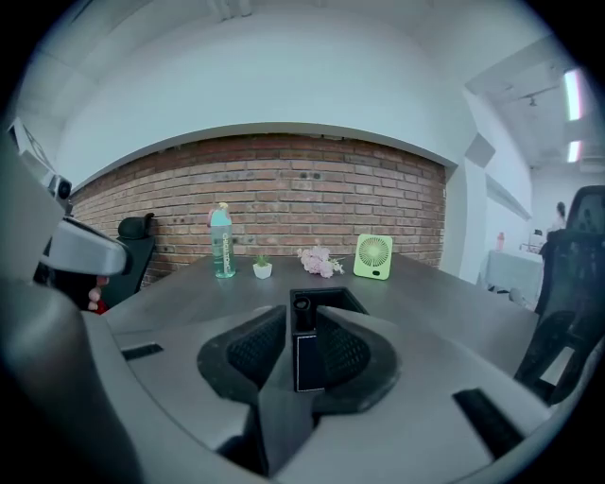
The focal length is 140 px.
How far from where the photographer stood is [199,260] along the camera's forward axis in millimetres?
670

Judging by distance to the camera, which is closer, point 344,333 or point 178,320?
point 344,333

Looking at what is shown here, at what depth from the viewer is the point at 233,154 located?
0.690m

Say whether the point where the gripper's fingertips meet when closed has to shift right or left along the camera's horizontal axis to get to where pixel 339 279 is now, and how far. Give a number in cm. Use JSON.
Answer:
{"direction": "right", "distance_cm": 14.8}

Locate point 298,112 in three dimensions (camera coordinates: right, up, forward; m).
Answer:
(-0.015, 0.606, 0.557)

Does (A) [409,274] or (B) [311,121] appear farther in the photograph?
(B) [311,121]

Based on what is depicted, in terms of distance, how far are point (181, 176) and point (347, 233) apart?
3.474ft

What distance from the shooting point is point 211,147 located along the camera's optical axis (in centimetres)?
67.0

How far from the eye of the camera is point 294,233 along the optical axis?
781 millimetres

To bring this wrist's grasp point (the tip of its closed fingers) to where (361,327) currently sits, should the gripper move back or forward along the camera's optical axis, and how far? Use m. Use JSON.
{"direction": "back", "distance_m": 0.037}

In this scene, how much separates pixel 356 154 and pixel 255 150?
579 mm

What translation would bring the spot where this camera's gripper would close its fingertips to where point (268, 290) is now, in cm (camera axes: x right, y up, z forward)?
(-9.3, -10.9, 31.5)

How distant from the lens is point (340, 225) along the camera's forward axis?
0.792 metres

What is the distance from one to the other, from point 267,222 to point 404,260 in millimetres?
793

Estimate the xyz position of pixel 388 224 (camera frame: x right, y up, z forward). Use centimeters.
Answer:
(54.4, 8.7, 81.4)

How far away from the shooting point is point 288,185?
0.741 m

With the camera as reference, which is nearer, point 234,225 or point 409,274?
point 409,274

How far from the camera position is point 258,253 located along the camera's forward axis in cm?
78.2

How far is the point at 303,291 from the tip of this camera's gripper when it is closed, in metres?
0.099

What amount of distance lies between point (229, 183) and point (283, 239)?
1.427 feet

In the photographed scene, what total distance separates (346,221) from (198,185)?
890mm

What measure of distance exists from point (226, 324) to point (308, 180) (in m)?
0.774

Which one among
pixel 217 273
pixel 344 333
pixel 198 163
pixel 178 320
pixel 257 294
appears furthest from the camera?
pixel 198 163

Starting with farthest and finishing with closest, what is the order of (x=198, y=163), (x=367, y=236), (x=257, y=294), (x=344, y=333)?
(x=198, y=163)
(x=367, y=236)
(x=257, y=294)
(x=344, y=333)

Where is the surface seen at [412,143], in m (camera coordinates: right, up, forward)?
(0.650, 0.557, 0.614)

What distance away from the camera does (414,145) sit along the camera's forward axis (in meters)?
0.618

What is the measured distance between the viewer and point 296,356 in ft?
0.401
